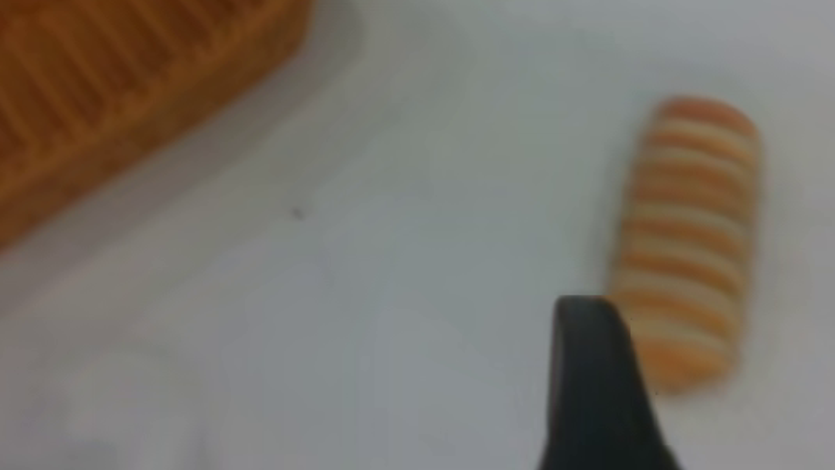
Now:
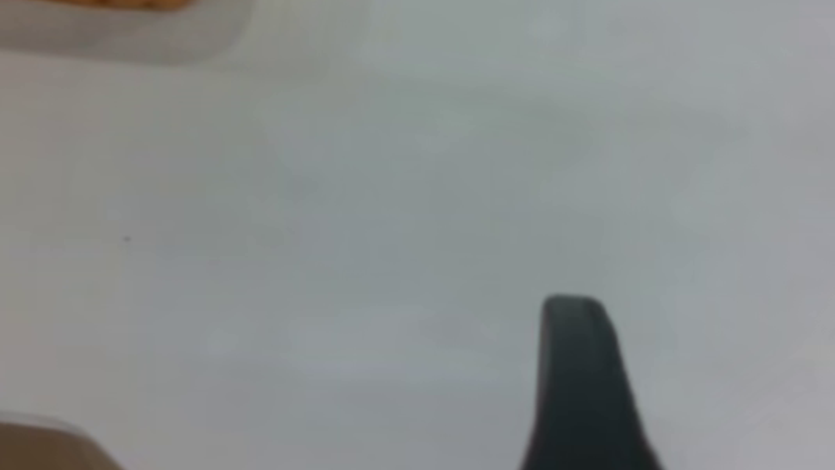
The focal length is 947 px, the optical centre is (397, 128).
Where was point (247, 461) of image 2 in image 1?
out of view
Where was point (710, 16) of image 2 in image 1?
out of view
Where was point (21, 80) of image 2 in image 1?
[229, 343]
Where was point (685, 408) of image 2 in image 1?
out of view
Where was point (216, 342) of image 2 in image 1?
out of view
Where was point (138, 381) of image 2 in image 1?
out of view
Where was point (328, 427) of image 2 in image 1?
out of view
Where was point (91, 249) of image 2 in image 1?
out of view
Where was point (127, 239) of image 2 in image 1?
out of view
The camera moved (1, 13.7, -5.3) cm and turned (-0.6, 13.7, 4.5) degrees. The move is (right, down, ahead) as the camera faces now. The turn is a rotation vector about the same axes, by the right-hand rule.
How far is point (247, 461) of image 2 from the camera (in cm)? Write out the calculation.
Same point in image 1: out of view, so can't triangulate
Estimated depth ≈ 40.7 cm
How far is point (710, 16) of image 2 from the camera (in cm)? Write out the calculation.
Same point in image 1: out of view, so can't triangulate
Estimated depth ≈ 53.6 cm
